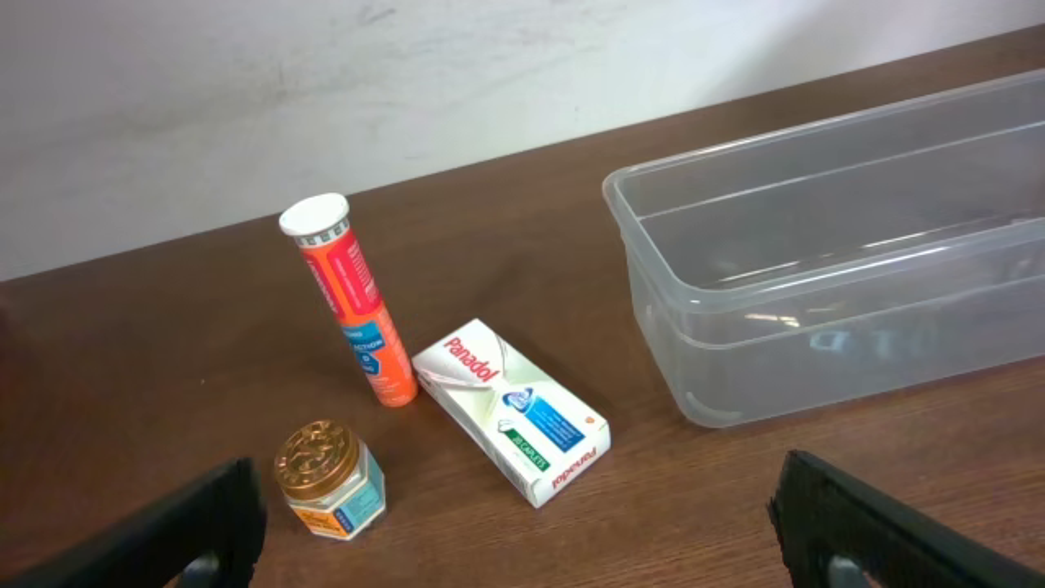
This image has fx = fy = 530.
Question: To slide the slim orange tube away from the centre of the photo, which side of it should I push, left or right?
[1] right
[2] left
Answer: 1

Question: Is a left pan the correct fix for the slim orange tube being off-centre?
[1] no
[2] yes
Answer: 2

